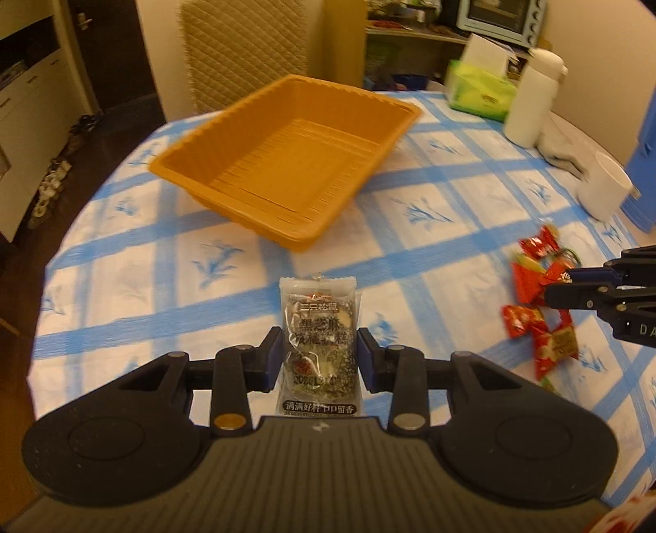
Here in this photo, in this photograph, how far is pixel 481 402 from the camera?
61mm

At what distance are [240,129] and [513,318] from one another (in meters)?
0.379

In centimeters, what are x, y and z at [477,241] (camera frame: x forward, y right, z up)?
(30.2, 17.1, 2.0)

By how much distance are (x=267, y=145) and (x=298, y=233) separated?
0.234m

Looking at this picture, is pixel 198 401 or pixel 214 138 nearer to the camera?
pixel 198 401

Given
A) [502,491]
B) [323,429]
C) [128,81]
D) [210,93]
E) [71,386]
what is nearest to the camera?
[502,491]

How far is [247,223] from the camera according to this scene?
28.4 centimetres

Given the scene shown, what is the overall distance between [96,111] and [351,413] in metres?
3.296

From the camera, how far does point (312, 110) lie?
42.0cm

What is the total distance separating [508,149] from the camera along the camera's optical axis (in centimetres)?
42.2

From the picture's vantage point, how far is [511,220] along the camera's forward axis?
32.3 centimetres

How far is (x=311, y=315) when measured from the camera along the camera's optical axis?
0.154m

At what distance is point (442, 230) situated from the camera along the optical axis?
0.310m

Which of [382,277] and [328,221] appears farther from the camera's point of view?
[382,277]

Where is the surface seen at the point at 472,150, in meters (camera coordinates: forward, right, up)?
(0.409, 0.235, 0.168)

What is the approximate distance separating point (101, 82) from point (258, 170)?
2.980 metres

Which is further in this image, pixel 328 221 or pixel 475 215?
pixel 475 215

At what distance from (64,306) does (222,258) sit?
7.93 inches

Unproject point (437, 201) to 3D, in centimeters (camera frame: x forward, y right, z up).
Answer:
(33.7, 13.7, 6.8)

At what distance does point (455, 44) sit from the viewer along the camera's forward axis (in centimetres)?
98.4

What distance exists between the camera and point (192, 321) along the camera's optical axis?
9.75 inches

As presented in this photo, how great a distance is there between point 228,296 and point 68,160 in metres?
2.567

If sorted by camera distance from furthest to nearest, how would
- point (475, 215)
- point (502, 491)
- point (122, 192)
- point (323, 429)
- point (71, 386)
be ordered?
point (122, 192) → point (475, 215) → point (71, 386) → point (323, 429) → point (502, 491)
